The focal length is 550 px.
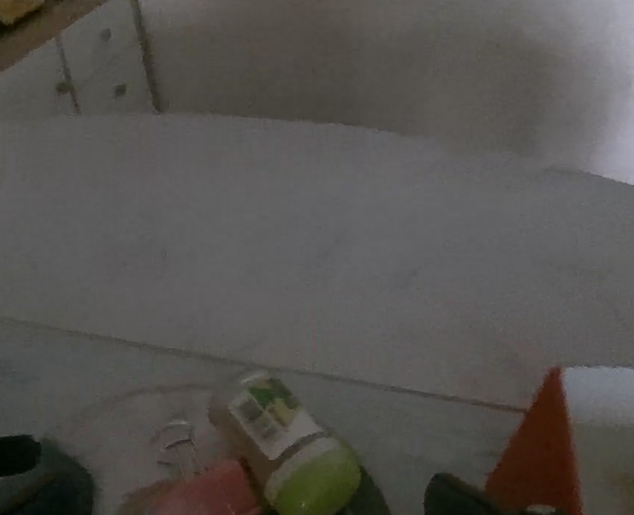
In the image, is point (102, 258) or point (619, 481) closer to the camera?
point (619, 481)

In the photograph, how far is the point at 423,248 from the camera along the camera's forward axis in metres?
0.423

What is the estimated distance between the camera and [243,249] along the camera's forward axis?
42.4cm

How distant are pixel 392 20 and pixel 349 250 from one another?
845mm

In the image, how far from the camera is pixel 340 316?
1.221ft

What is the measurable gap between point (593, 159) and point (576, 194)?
83.7 cm

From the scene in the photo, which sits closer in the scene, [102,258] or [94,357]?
[94,357]

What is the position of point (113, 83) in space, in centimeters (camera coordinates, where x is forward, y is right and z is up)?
(110.4, -42.6, 39.1)

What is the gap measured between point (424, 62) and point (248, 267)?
2.939ft

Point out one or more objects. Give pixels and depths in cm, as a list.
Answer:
- red box (537, 467): 20.2 cm

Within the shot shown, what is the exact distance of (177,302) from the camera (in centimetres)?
38.4

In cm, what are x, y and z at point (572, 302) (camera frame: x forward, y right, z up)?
(38.2, 19.2, -2.7)

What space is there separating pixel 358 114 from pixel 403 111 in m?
0.105

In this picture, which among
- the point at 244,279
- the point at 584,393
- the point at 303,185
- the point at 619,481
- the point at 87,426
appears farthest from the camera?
the point at 303,185

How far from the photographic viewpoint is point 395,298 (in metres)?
0.384

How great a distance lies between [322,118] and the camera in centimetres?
128.2

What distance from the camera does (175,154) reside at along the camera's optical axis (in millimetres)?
531

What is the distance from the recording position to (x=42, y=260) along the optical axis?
1.389 feet
